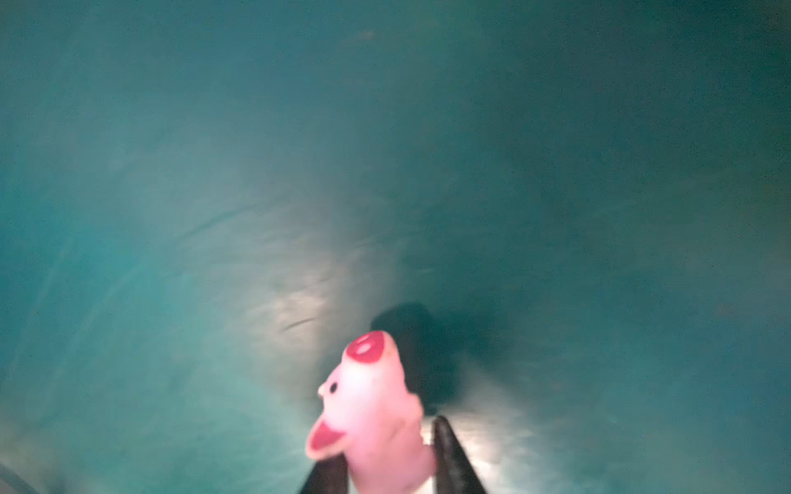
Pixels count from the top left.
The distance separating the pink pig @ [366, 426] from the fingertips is 2.5 cm.
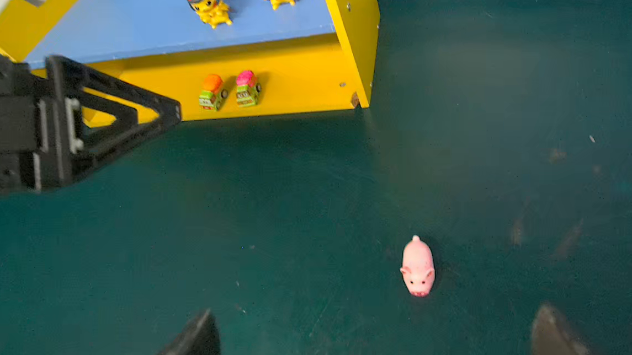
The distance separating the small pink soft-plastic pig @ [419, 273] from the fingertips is 29.0 cm.
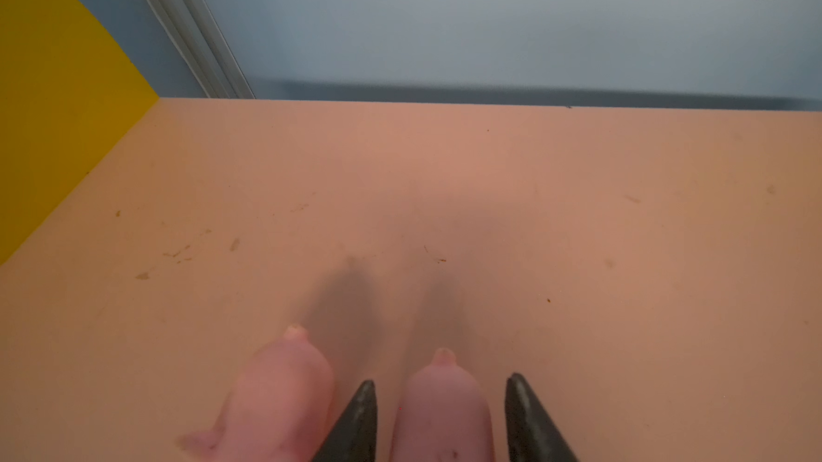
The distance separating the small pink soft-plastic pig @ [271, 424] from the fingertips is 4.9 cm.
